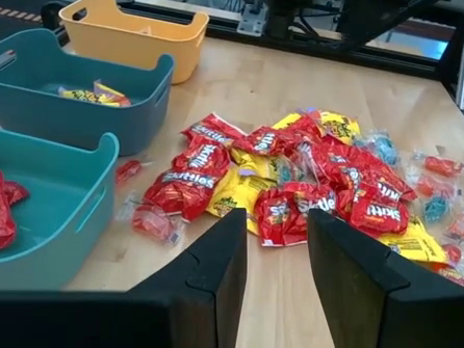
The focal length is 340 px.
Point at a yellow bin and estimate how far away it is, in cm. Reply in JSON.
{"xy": [126, 39], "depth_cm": 47.5}
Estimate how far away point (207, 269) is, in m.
0.07
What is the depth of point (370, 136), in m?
0.49
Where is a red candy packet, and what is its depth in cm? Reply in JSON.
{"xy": [211, 128], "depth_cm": 44.5}
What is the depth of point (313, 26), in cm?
77.5
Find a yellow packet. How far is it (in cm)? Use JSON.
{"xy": [414, 244], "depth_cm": 33.6}
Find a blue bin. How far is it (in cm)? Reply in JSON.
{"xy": [17, 73], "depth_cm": 41.9}
